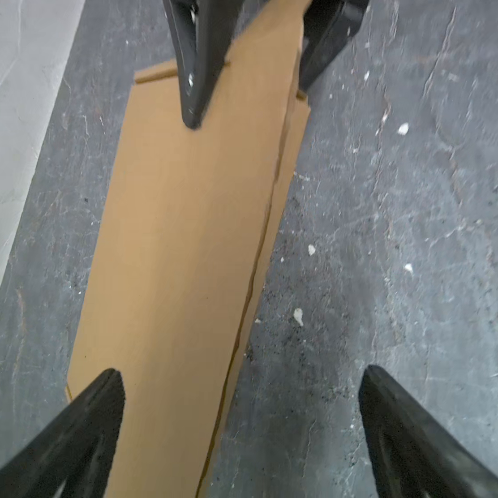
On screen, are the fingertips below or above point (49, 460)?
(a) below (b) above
(b) above

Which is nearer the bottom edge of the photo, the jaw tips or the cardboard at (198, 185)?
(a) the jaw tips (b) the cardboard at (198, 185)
(a) the jaw tips

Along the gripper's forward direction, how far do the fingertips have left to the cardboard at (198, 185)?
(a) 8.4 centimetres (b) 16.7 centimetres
(a) 8.4 centimetres

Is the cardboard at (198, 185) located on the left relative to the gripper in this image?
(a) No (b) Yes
(b) Yes

